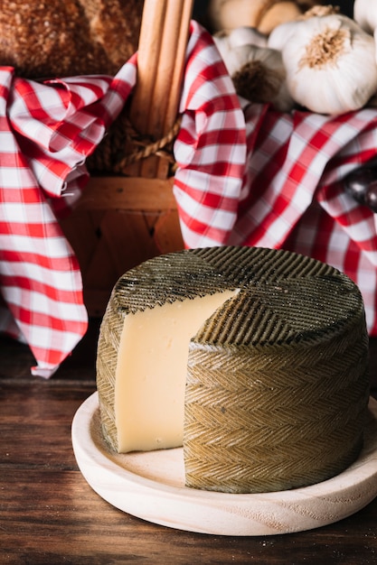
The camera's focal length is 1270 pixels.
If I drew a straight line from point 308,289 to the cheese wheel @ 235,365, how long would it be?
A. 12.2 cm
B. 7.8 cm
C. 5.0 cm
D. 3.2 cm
B.

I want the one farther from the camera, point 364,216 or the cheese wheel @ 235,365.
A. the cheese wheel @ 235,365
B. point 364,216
B.

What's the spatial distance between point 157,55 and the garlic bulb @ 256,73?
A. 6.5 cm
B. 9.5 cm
B.

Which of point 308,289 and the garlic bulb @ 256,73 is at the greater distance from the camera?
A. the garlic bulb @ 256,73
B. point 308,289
A.

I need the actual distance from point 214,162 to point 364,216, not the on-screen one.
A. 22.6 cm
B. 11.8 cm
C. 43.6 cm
B.

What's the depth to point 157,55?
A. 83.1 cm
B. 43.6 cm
A.

